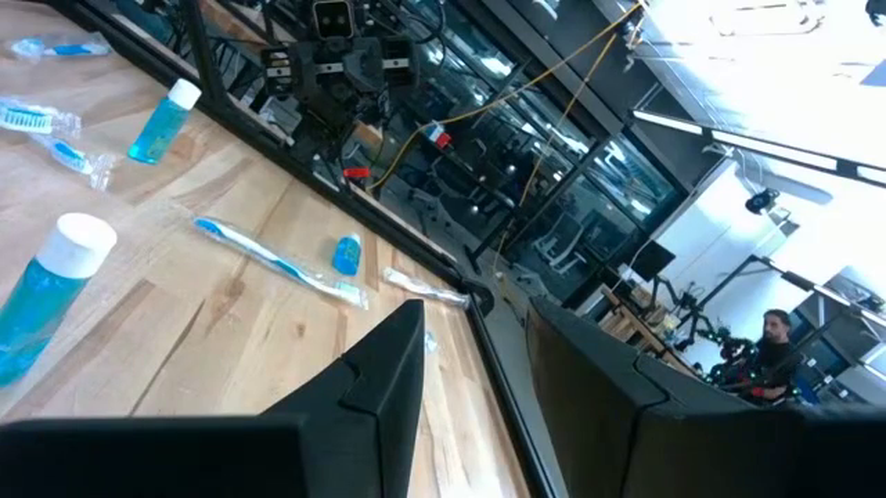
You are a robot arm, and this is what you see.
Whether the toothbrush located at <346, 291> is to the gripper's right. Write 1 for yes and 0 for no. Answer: 0
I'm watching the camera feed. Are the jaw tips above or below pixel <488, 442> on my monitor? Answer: In the 2D image, the jaw tips are above pixel <488, 442>.
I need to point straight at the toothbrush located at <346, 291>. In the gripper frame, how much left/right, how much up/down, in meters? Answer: It's 0.116 meters left and 0.169 meters down in the gripper's frame.
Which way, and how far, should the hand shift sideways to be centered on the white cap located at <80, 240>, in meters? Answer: 0.166 meters left, more or less.
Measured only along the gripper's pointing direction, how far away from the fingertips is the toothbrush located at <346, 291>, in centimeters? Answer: Around 35.7 centimeters forward.
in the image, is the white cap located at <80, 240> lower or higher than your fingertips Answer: In the image, the white cap located at <80, 240> appears higher than the fingertips.
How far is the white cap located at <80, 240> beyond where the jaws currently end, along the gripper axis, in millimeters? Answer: 86 millimeters ahead.
